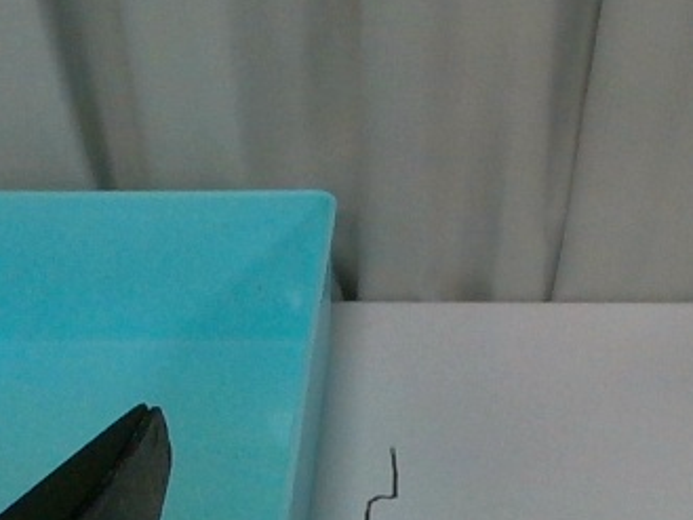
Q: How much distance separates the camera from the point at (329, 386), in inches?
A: 19.2 inches
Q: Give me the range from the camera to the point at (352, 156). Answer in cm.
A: 50.0 centimetres
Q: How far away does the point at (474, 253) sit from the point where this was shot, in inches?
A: 21.0 inches
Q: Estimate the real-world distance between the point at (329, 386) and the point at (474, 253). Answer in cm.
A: 12.8 centimetres
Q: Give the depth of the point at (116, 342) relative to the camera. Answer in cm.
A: 51.8 centimetres
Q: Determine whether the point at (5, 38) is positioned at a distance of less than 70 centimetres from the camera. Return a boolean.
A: True
